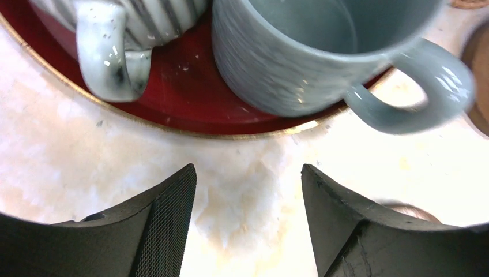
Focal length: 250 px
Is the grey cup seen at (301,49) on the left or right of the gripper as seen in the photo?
Right
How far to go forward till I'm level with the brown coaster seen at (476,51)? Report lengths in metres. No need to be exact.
0.10 m
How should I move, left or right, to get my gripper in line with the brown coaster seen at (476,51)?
Right
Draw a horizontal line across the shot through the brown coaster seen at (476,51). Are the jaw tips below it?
Yes
